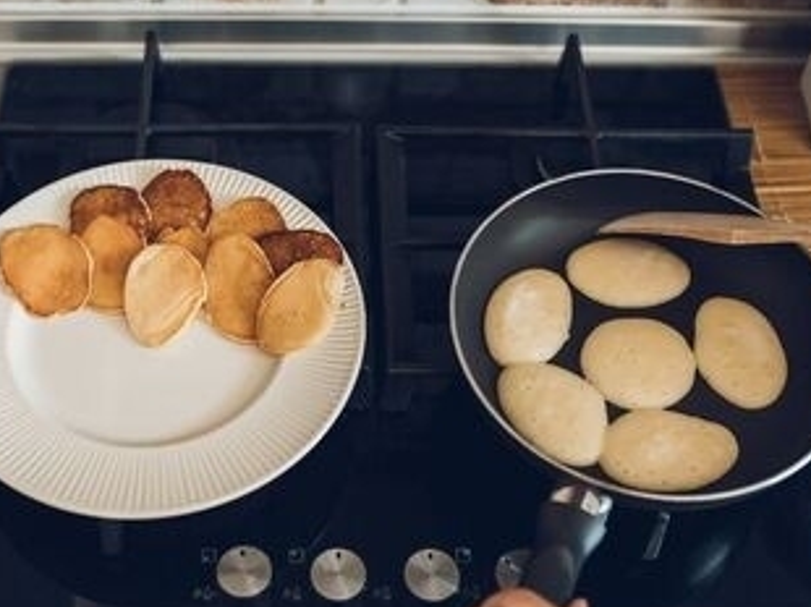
I want to know how far the browned pancake at pixel (111, 260) is from the camera.
1: 3 ft
2: 2 ft
3: 4 ft
-> 3
